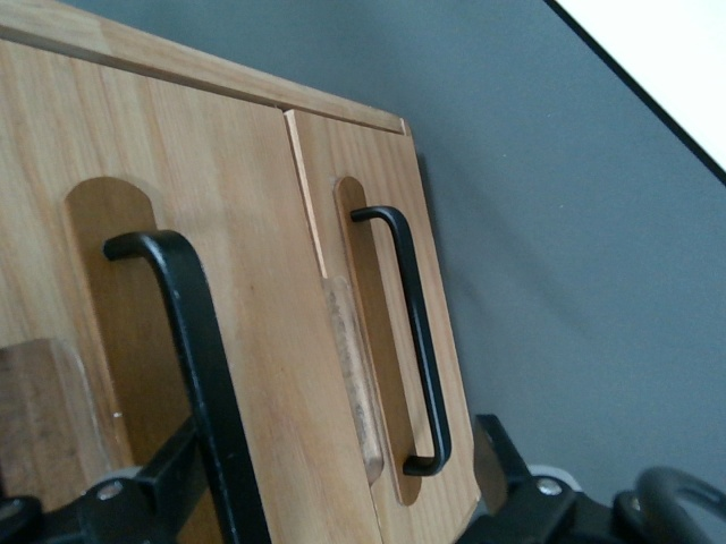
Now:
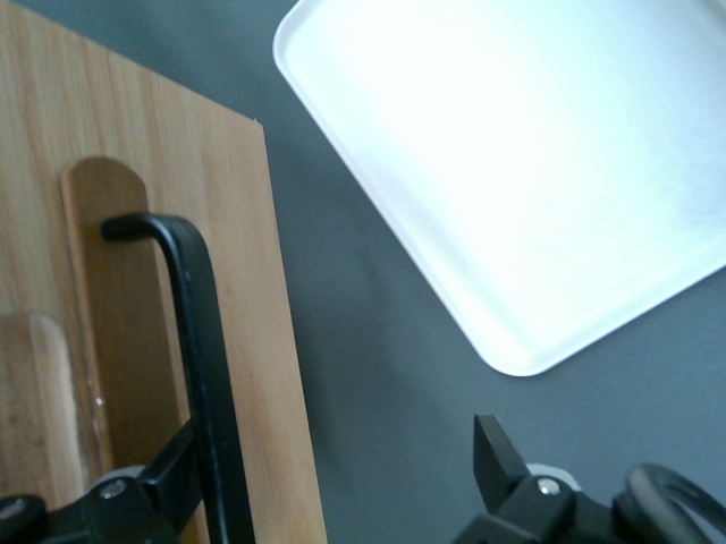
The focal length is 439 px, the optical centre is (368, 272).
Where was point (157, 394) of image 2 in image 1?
moved
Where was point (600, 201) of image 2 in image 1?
out of view
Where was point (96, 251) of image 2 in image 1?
moved
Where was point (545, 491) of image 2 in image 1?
on the gripper
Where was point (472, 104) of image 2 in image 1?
out of view
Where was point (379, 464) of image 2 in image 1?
[656, 441]
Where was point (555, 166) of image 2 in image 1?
out of view
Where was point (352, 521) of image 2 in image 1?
hidden
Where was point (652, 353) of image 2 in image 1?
out of view
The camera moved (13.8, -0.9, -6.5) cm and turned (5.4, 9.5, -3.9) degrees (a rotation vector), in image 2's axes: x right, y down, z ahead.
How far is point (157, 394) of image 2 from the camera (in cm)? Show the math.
In image 1: it moved, so can't triangulate
Estimated depth: about 15.2 cm
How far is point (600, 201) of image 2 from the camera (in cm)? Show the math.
In image 1: out of view, so can't triangulate
Estimated depth: about 32.1 cm
